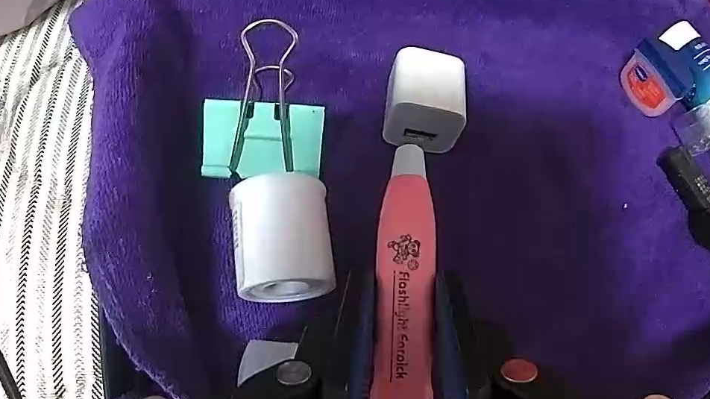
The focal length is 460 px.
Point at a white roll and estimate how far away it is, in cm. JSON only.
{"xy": [281, 239], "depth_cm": 11.8}
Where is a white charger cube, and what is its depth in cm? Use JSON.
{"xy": [426, 101], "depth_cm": 15.6}
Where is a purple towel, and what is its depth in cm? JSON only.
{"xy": [522, 172], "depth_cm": 18.2}
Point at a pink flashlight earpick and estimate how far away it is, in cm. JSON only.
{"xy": [403, 291], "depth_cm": 11.7}
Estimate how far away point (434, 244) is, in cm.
12.4
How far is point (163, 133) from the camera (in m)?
0.134
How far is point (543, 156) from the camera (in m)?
0.189
